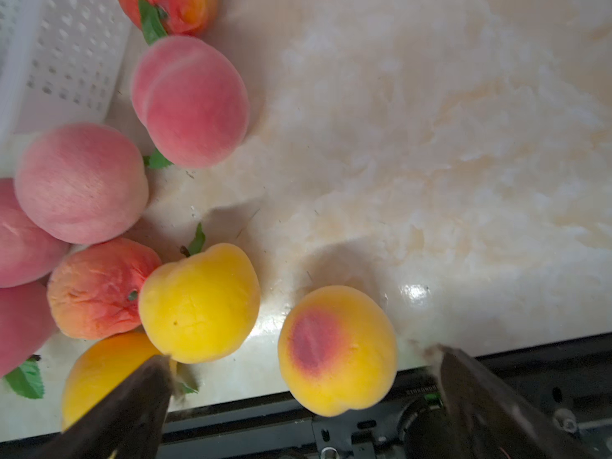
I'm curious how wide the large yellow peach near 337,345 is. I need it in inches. 3.1
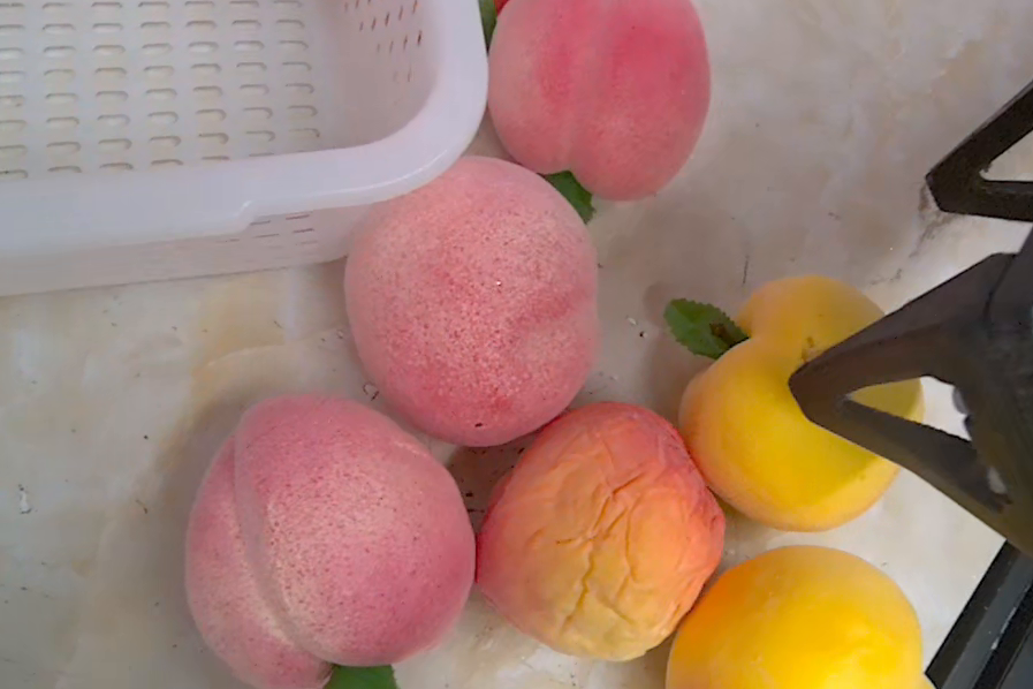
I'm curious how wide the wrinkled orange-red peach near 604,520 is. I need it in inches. 2.5
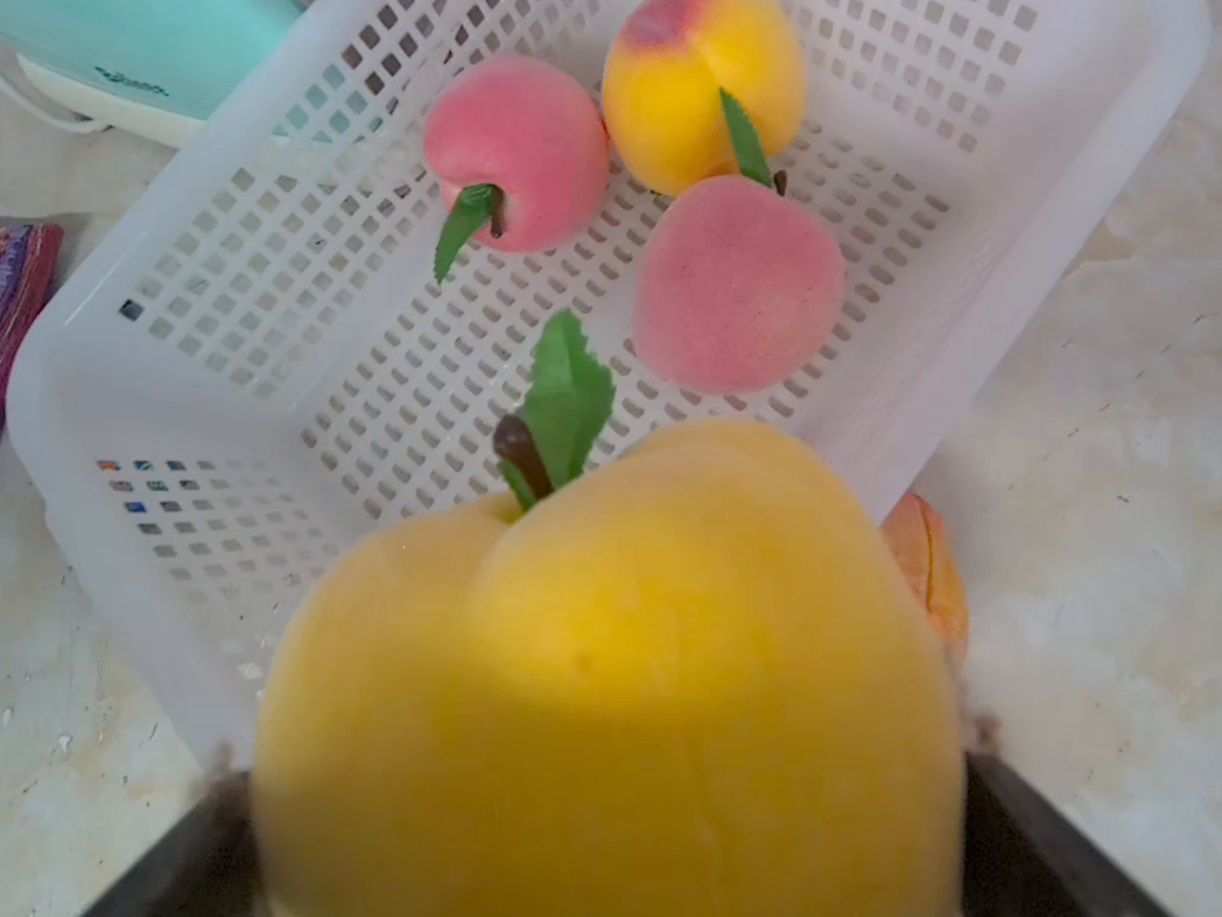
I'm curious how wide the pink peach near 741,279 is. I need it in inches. 2.8
